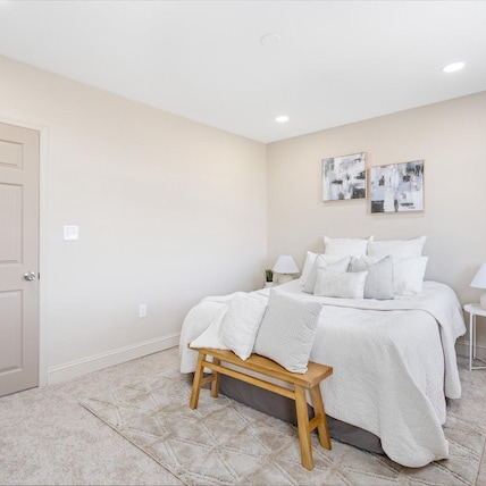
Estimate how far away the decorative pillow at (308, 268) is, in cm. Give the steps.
Edges: (315, 252), (300, 284)
Real span ≈ 37.0 cm
Span in the image = √((315 - 300)² + (284 - 252)²) = 35 px
Focal length ≈ 350 px
Depth = focal length × real span / span in the image = 350 × 37.0 / 35 = 370.0 cm
